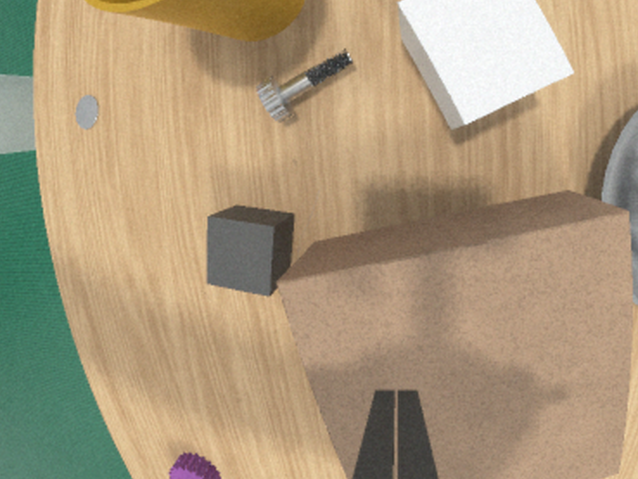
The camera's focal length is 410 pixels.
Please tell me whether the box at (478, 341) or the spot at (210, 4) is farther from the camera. The box at (478, 341) lies farther out.
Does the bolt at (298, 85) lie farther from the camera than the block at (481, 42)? yes
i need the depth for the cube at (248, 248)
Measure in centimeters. Looks like 19.8 cm.
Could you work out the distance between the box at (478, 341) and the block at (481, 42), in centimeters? approx 11.7 cm
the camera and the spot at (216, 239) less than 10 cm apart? no
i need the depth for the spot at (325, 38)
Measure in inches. Roughly 7.9 in.
